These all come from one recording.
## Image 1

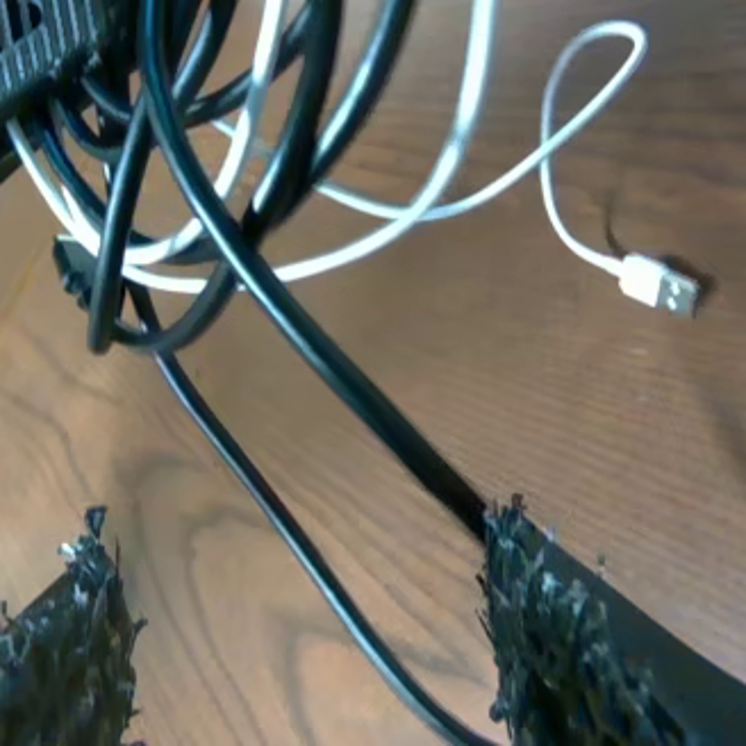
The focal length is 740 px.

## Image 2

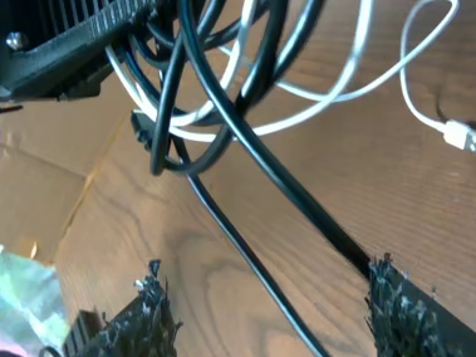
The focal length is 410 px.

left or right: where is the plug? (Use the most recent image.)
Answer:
Right
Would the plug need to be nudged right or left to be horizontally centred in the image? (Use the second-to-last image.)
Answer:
Left
